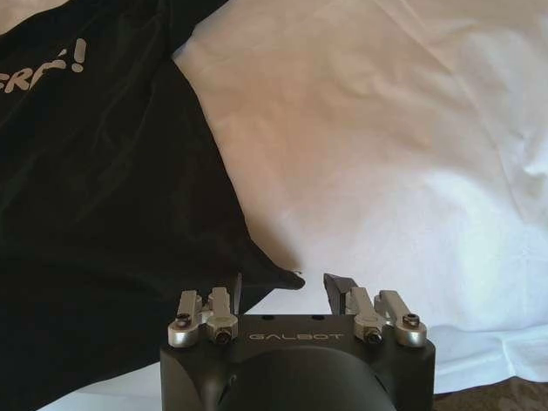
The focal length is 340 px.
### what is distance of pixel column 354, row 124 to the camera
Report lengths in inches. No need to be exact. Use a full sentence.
Pixel column 354, row 124 is at a depth of 12 inches.

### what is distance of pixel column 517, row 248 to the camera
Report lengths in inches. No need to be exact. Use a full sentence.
Pixel column 517, row 248 is at a depth of 11 inches.

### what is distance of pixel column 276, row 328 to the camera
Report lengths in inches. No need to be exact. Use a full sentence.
Pixel column 276, row 328 is at a depth of 5 inches.

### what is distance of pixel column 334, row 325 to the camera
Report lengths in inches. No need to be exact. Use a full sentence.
Pixel column 334, row 325 is at a depth of 5 inches.

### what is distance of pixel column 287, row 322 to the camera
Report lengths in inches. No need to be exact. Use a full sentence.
Pixel column 287, row 322 is at a depth of 5 inches.

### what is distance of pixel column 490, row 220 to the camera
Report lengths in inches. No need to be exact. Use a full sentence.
Pixel column 490, row 220 is at a depth of 11 inches.

